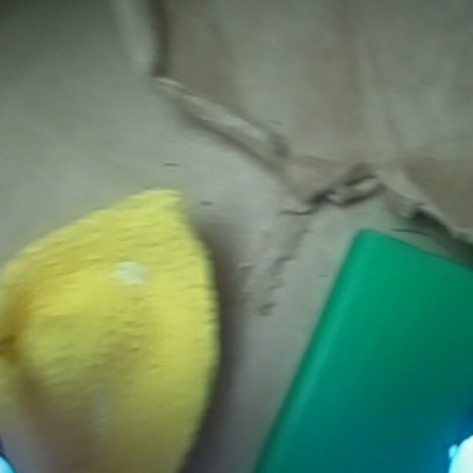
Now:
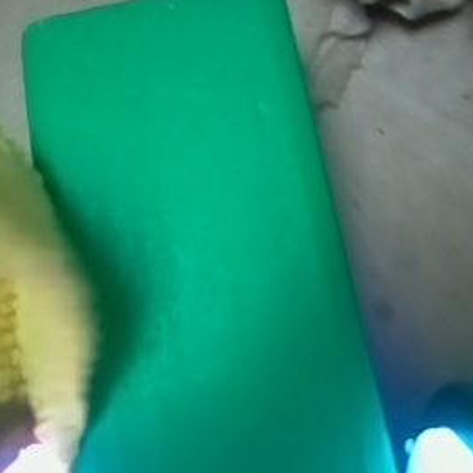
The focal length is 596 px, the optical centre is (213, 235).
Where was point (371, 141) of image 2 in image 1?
[315, 283]
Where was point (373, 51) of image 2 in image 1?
[317, 220]
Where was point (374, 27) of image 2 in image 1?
[317, 206]
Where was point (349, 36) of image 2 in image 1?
[299, 213]
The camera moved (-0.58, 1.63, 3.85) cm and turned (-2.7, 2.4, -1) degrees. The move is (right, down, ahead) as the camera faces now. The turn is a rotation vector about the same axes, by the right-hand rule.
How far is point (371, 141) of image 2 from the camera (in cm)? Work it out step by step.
Same point in image 1: (315, 283)
Lens distortion: small
Without the rotation = (315, 283) rotated by (2.7, -2.4, 1) degrees = (289, 256)
Parallax in y = 256 - 141 = 115 px
Pixels from centre = 256 - 235 = 21 px
Depth = (focal length × move down - pixels from centre × move ahead) / parallax = (596 × 1.63 - 21 × 3.85) / 115 = (971.48 - 80.85) / 115 = 890.63 / 115 = 7.7 cm
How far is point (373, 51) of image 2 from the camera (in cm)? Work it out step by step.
Same point in image 1: (317, 220)
Lens distortion: small
Without the rotation = (317, 220) rotated by (2.7, -2.4, 1) degrees = (292, 194)
Parallax in y = 194 - 51 = 143 px
Pixels from centre = 194 - 235 = -41 px
Depth = (focal length × move down - pixels from centre × move ahead) / parallax = (596 × 1.63 - (-41) × 3.85) / 143 = (971.48 - (-157.85)) / 143 = 1129.33 / 143 = 7.9 cm
